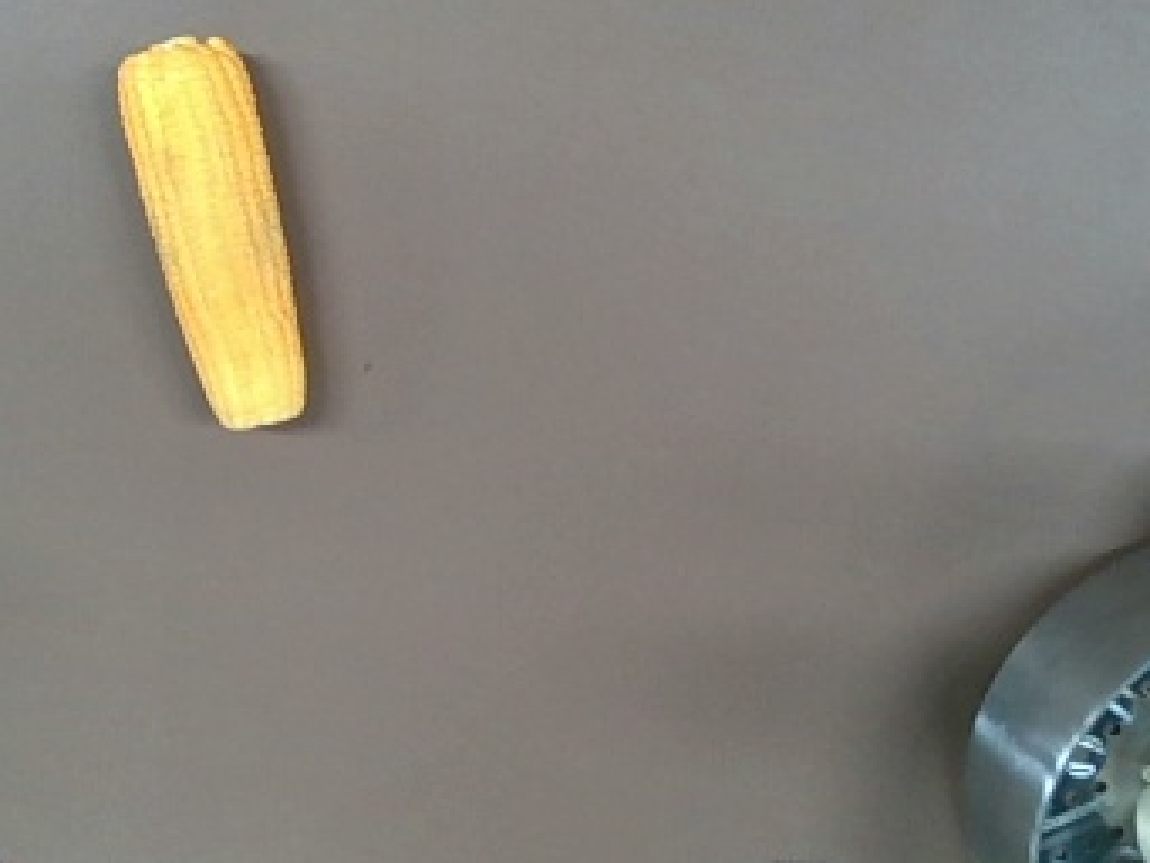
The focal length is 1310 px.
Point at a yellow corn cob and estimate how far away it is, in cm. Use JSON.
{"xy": [187, 102], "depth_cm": 49.1}
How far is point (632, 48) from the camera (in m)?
0.53
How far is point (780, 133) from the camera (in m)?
0.54
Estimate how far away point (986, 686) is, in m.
0.59
